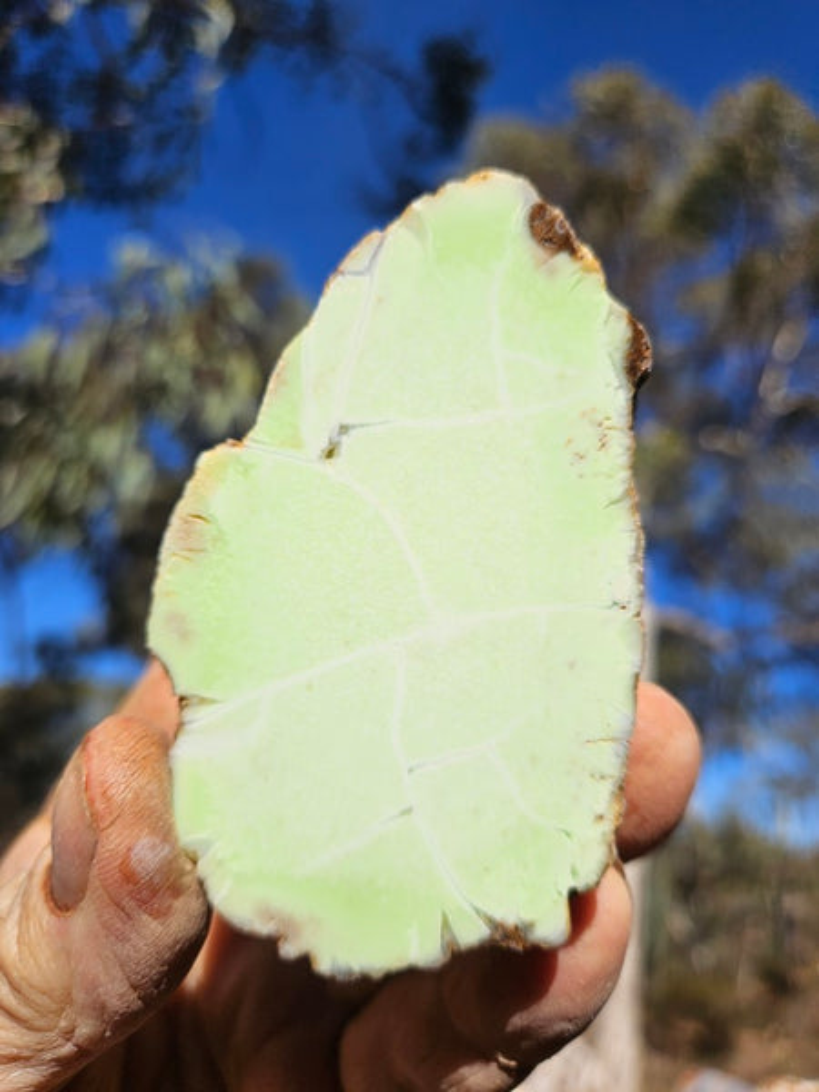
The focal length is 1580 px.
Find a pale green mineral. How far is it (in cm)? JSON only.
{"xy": [417, 597], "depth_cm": 18.9}
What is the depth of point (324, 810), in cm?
18.6
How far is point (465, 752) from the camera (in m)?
0.187
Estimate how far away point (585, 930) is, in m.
0.204
